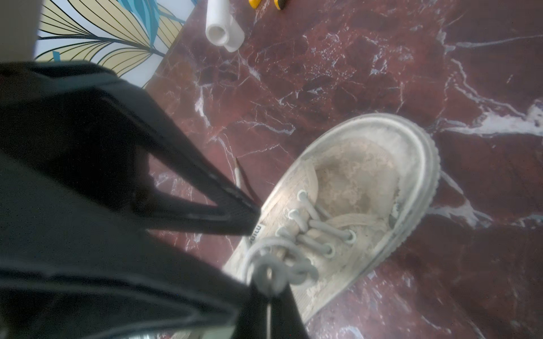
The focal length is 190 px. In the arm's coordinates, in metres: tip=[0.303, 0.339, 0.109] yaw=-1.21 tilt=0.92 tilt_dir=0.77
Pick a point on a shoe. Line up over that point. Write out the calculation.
Shoe: at (348, 202)
Where the gripper would land: (293, 267)
Gap right in the picture ≈ 0.037 m
Gap up in the picture ≈ 0.041 m
Picture right, in the arm's axes = (cos(yaw), sin(yaw)) = (cos(-1.21), sin(-1.21)) = (0.353, -0.936)
Picture up, in the arm's axes = (-sin(yaw), cos(yaw)) = (0.936, 0.353)
Move = gap right × picture right + gap up × picture up = 0.037 × (0.353, -0.936) + 0.041 × (0.936, 0.353) = (0.051, -0.020) m
New position = tip + move = (0.303, 0.339) + (0.051, -0.020) = (0.354, 0.319) m
Distance to move = √(0.051² + (-0.020)²) = 0.055 m
Lined up before moving (within 0.02 m)? 0.055 ≥ 0.02, so no
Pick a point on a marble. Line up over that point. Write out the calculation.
Marble: at (442, 62)
Where the gripper would land: (293, 267)
Gap right in the picture ≈ 0.125 m
Gap up in the picture ≈ 0.152 m
Picture right, in the arm's axes = (cos(yaw), sin(yaw)) = (cos(-1.21), sin(-1.21)) = (0.353, -0.936)
Picture up, in the arm's axes = (-sin(yaw), cos(yaw)) = (0.936, 0.353)
Move = gap right × picture right + gap up × picture up = 0.125 × (0.353, -0.936) + 0.152 × (0.936, 0.353) = (0.186, -0.063) m
New position = tip + move = (0.303, 0.339) + (0.186, -0.063) = (0.489, 0.276) m
Distance to move = √(0.186² + (-0.063)²) = 0.196 m
Lined up before moving (within 0.02 m)? 0.196 ≥ 0.02, so no
